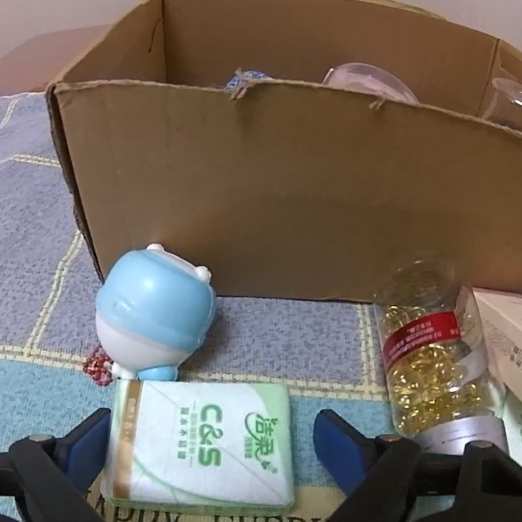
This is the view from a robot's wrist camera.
**What depth would a depth sensor at the camera report for the light blue toy at (154, 300)? (Unit: cm)**
14.8

**What depth would a depth sensor at the camera report for the brown cardboard box at (304, 189)? (Unit: cm)**
13.7

**What depth would a depth sensor at the camera report for the green-and-white tissue packet at (198, 448)? (Unit: cm)**
13.1

